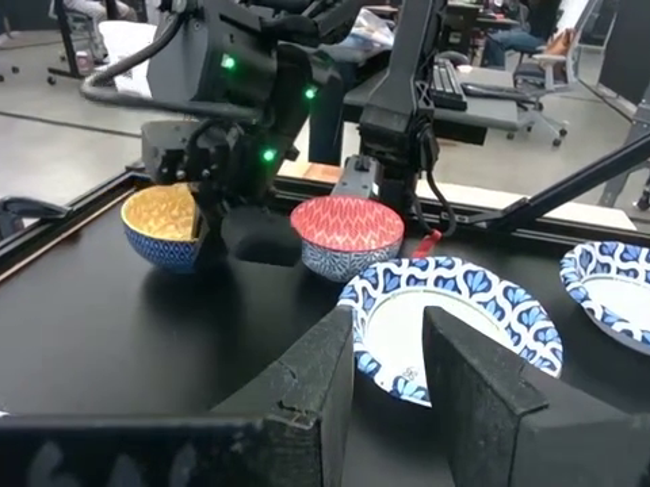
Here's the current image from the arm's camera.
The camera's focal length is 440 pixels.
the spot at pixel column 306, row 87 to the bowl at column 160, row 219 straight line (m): 0.24
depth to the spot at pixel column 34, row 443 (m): 0.04
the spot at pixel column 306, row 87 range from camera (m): 0.34
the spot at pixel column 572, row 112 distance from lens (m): 4.42
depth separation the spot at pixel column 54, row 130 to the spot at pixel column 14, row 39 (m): 1.95
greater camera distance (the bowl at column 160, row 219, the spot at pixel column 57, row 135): spot at pixel column 57, row 135
